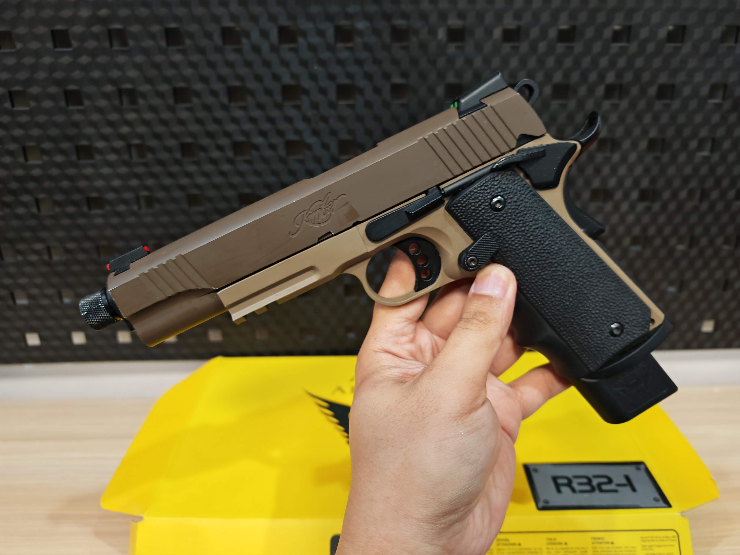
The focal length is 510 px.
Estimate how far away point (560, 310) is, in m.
0.222
